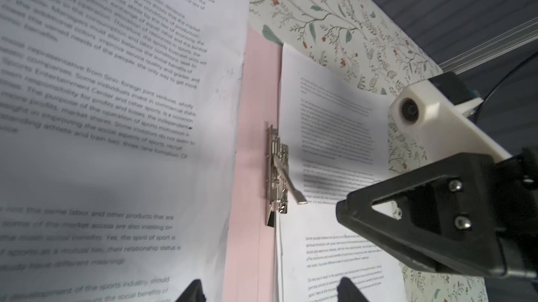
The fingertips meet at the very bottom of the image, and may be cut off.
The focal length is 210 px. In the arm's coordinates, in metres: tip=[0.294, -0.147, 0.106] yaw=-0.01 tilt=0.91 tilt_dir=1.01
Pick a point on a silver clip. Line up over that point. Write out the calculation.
Silver clip: at (279, 181)
Spot straight below the gripper: (202, 266)
Gap right in the picture ≈ 0.068 m
Gap up in the picture ≈ 0.070 m
Picture right, in the arm's axes = (cos(yaw), sin(yaw)) = (cos(-0.01), sin(-0.01)) = (1.000, -0.010)
Picture up, in the arm's axes = (-sin(yaw), cos(yaw)) = (0.010, 1.000)
Move = gap right × picture right + gap up × picture up = 0.068 × (1.000, -0.010) + 0.070 × (0.010, 1.000) = (0.069, 0.069) m
New position = tip + move = (0.294, -0.147) + (0.069, 0.069) = (0.363, -0.078) m
Length of the move = √(0.069² + 0.069²) = 0.098 m
Lined up before the move (within 0.02 m)? 0.098 ≥ 0.02, so no
